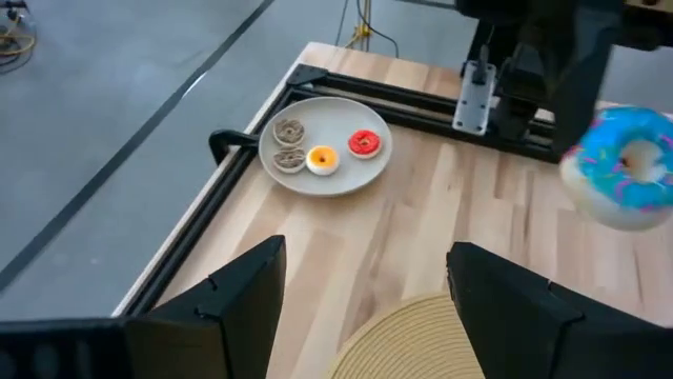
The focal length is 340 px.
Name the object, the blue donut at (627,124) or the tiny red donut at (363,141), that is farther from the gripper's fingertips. the tiny red donut
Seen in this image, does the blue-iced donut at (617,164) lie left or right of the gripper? right
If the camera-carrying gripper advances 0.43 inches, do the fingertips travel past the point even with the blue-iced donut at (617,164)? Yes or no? no
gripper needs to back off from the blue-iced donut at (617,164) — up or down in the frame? down
